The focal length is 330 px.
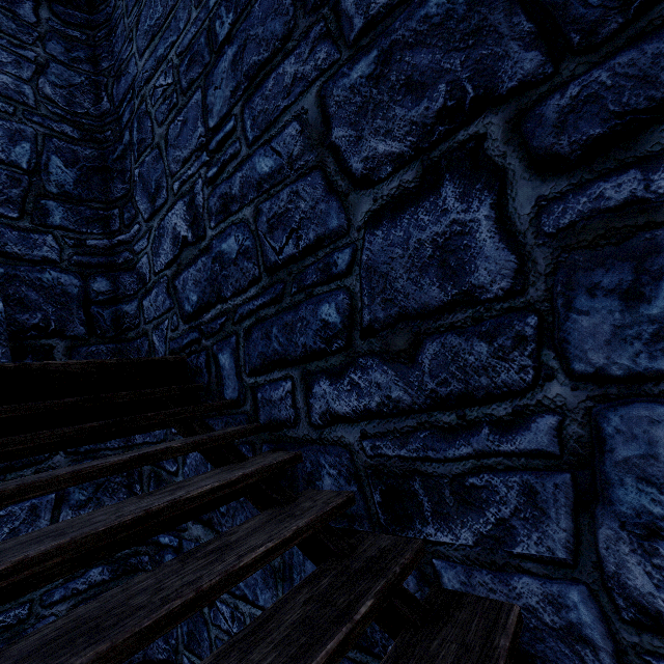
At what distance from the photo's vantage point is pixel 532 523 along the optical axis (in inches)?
53.8

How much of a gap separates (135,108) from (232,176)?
8.07 ft

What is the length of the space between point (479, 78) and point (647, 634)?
89.6 inches

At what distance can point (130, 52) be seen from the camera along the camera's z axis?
411 cm

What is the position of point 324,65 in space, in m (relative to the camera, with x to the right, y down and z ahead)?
(-0.05, -1.69, 2.11)

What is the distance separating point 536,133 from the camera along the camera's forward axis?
1.37m

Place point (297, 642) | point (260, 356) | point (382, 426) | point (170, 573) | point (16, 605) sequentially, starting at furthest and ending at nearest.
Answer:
point (16, 605)
point (260, 356)
point (382, 426)
point (170, 573)
point (297, 642)

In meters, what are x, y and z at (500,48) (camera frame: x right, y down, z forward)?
(0.74, -1.25, 1.46)

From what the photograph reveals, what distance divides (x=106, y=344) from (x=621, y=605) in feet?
15.1

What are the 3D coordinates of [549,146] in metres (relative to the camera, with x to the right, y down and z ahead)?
(0.88, -0.75, 1.35)

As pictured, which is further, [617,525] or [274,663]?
[617,525]

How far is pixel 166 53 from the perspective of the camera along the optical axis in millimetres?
3492

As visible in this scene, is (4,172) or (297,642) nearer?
(297,642)

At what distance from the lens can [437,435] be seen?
1623 millimetres

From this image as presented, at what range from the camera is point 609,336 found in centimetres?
122

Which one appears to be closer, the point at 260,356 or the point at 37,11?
the point at 260,356

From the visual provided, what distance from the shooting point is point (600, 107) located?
49.1 inches

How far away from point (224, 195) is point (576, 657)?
3.38m

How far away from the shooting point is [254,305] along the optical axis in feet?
8.27

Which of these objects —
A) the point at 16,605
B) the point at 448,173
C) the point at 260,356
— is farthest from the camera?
the point at 16,605

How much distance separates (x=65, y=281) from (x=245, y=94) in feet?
9.54

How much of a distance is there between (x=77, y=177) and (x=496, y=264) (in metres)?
4.98

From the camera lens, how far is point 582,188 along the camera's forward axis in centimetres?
128
